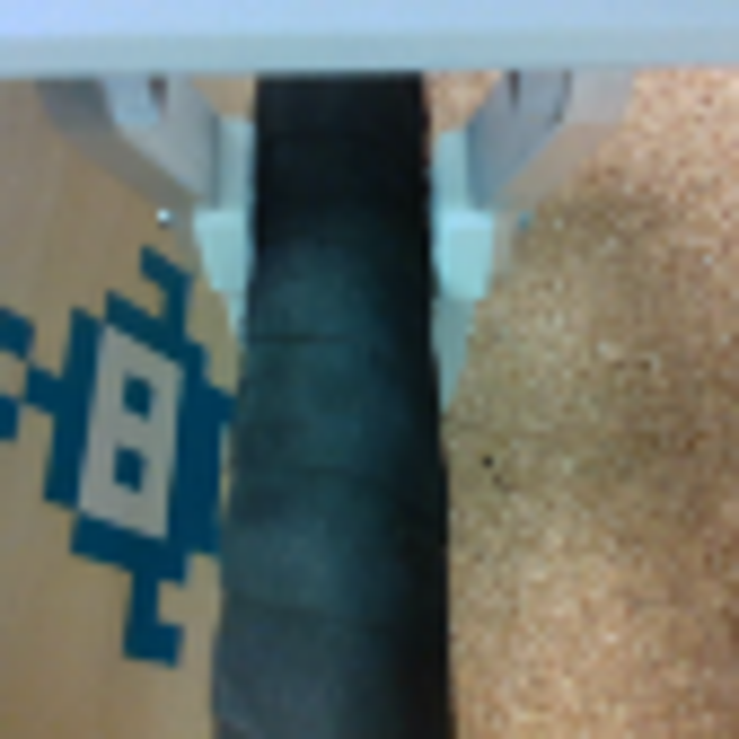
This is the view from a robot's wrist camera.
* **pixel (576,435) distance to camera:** 27.3 centimeters
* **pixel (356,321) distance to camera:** 13.7 centimeters
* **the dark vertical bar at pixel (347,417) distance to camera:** 13.1 centimeters
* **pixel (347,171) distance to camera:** 14.6 centimeters
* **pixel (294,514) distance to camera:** 12.6 centimeters
